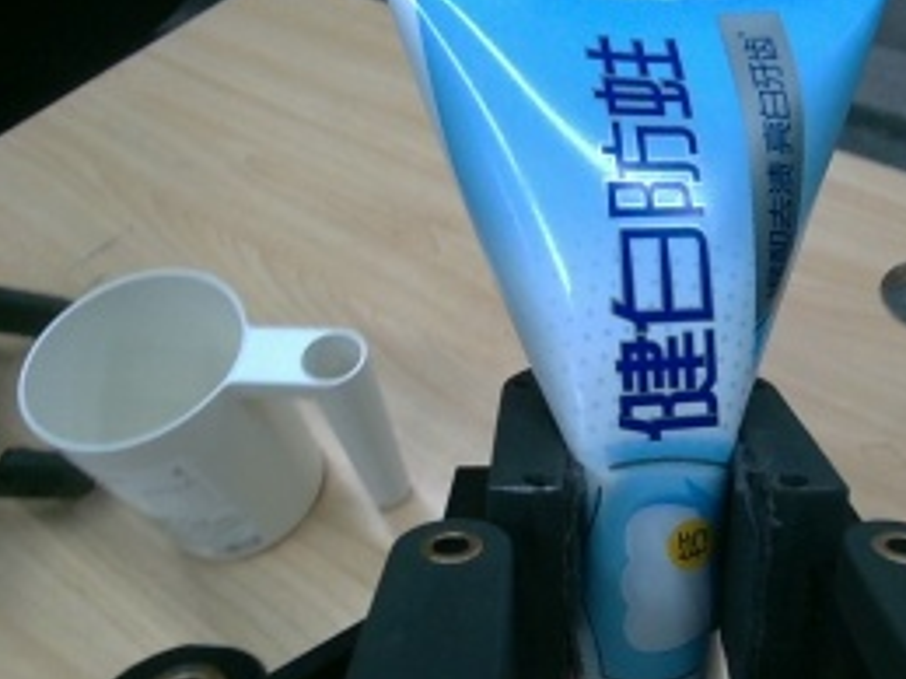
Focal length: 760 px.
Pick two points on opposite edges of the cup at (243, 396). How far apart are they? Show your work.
Real size ≈ 9.4 cm
Edge pixels: (69, 455), (364, 356)
Size in pixels = √((364 − 69)² + (455 − 356)²) = 311 px
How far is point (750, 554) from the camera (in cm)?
7.7
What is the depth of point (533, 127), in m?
0.078
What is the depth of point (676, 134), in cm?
7.8
